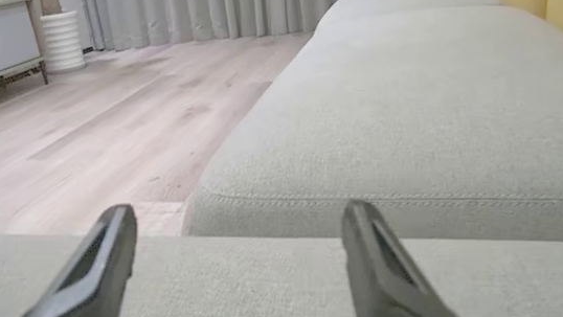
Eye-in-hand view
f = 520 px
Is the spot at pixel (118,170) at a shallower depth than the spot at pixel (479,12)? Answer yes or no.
No.

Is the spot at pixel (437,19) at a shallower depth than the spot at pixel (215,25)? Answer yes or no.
Yes.

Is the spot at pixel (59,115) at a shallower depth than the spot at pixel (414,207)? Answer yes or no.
No.

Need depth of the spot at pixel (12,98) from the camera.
2.65 m.

